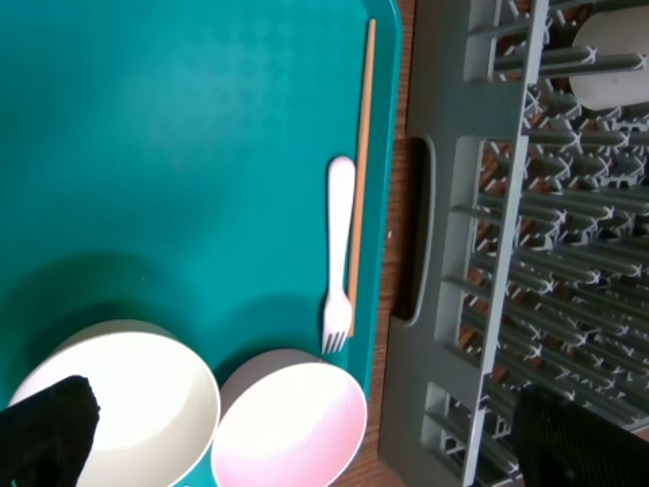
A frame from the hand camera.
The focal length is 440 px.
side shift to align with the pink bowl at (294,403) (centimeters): left by 0.9
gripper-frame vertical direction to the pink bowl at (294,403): down
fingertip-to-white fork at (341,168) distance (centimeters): 24.2
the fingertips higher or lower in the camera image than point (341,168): lower
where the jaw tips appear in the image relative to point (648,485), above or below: above
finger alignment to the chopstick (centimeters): right by 4.7, up by 7.5
